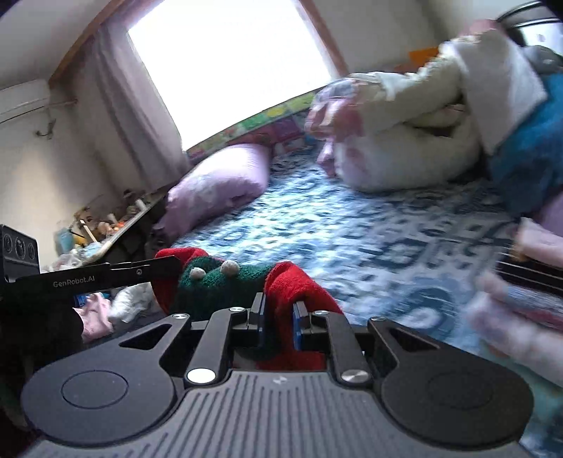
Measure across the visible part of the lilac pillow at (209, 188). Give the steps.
Physical size ≈ 74.0 cm
Opposite edges: (166, 211), (270, 157)
Size in the image = √((270 − 166)² + (211 − 157)²) = 117 px
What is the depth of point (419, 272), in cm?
47.7
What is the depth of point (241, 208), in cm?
133.2
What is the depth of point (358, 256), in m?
0.613
